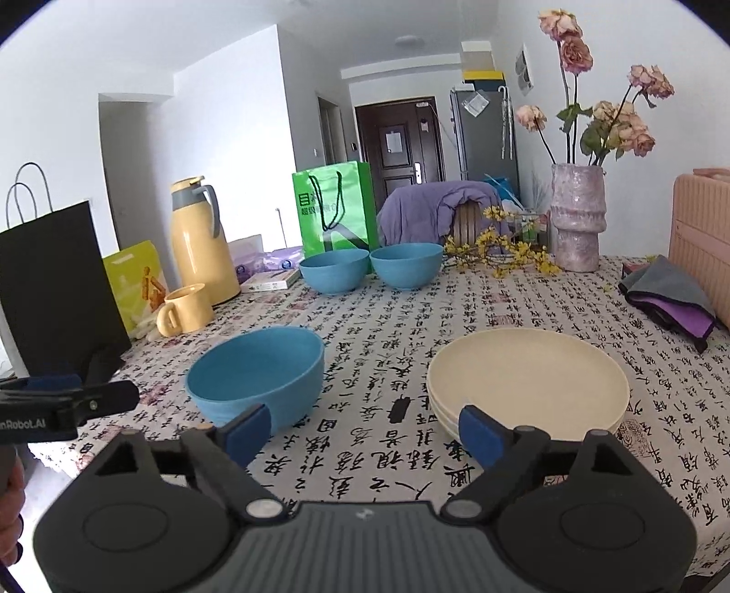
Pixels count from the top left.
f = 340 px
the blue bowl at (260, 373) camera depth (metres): 0.39
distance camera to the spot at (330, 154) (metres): 3.73
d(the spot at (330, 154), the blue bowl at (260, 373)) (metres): 4.01
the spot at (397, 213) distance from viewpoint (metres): 1.36
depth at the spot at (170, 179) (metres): 3.07
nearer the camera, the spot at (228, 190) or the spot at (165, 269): spot at (228, 190)
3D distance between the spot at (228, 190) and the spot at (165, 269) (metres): 1.43
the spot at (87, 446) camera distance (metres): 0.31
